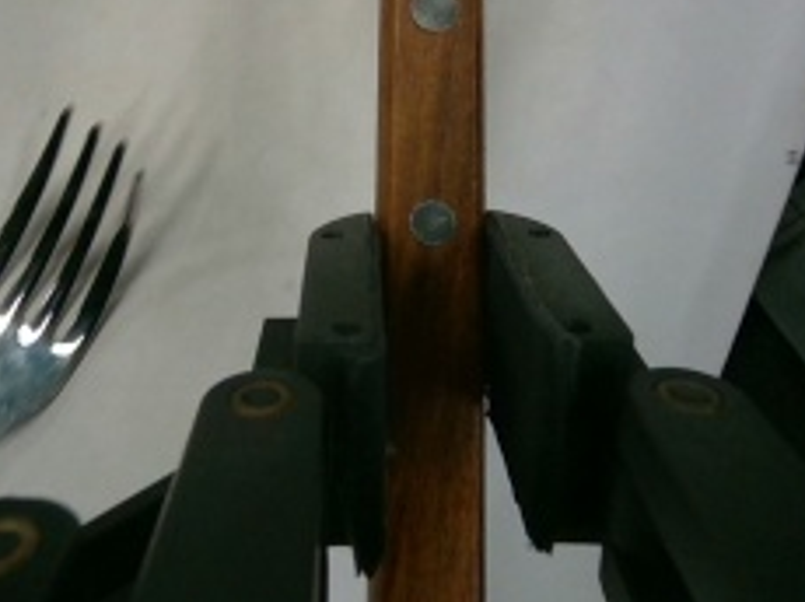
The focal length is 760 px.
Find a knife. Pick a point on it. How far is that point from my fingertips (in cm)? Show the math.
Where the fingertips would meet: at (431, 275), depth ≈ 11.4 cm
Knife: at (432, 103), depth ≈ 8.9 cm
Forward = object depth − fingertip depth = 8.9 − 11.4 = -2.5 cm
Right of the fingertips ≈ -0.2 cm
Down from the fingertips ≈ -2.2 cm
Distance = √(forward² + right² + down²) = √((-2.5)² + (-0.2)² + (-2.2)²) = 3.3 cm
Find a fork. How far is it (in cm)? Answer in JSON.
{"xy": [1, 365], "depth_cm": 14.0}
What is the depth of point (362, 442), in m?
0.07
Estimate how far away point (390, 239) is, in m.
0.09
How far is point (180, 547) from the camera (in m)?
0.05
